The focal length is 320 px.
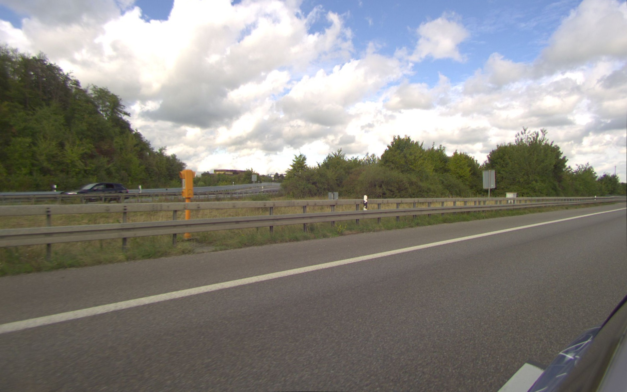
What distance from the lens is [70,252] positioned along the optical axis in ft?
23.7

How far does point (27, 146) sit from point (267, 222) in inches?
2206

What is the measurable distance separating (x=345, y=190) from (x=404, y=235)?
28828mm

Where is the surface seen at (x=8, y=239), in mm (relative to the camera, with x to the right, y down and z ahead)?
(-5424, 823, 5847)

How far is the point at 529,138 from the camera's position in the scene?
39.7m

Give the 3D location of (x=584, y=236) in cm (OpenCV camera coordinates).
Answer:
(943, 148, 1112)

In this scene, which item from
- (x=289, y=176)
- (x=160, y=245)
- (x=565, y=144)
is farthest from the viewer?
(x=565, y=144)

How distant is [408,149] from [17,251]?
31.9 metres

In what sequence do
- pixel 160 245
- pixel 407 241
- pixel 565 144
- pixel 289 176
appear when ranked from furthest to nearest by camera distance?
pixel 565 144
pixel 289 176
pixel 407 241
pixel 160 245

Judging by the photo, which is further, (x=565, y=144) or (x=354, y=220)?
(x=565, y=144)

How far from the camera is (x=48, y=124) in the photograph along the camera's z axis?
171 feet

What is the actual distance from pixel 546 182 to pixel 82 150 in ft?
215

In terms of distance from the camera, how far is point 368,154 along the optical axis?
3096 inches

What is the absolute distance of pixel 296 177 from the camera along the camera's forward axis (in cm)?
3746

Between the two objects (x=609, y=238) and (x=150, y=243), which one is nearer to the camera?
(x=150, y=243)

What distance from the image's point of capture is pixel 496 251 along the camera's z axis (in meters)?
8.10

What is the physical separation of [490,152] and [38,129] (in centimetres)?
6726

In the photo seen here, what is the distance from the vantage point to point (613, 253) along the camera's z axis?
8.08 meters

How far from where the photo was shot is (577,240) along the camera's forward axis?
406 inches

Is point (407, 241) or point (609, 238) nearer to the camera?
point (407, 241)

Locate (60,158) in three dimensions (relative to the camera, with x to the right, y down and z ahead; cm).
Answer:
(-3934, -519, 5126)

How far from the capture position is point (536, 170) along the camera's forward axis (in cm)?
3950

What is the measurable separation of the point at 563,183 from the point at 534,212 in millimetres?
30242
